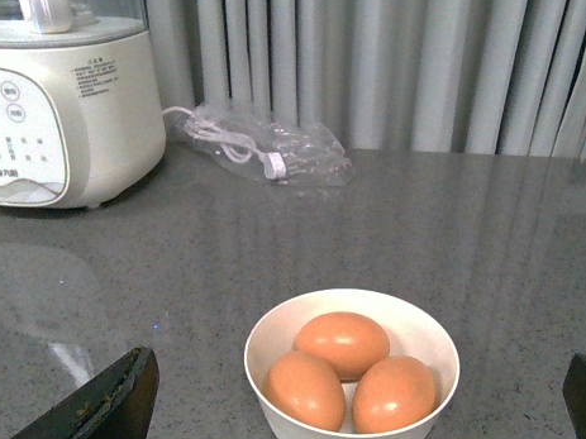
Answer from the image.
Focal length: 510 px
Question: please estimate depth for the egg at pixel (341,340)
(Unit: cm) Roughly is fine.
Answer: 29cm from the camera.

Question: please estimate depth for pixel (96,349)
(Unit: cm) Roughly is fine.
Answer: 35cm from the camera.

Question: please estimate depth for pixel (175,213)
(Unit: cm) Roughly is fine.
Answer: 54cm from the camera.

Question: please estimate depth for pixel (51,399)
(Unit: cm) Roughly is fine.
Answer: 31cm from the camera.

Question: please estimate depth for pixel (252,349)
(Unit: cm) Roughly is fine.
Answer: 28cm from the camera.

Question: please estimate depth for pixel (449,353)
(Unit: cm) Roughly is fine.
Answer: 27cm from the camera.

